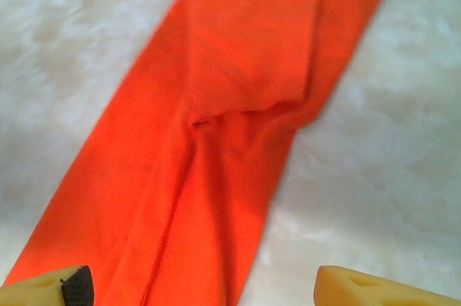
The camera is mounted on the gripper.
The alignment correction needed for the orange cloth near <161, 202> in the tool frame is 0.03 m left and 0.05 m down.
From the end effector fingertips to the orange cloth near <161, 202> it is 0.13 m.
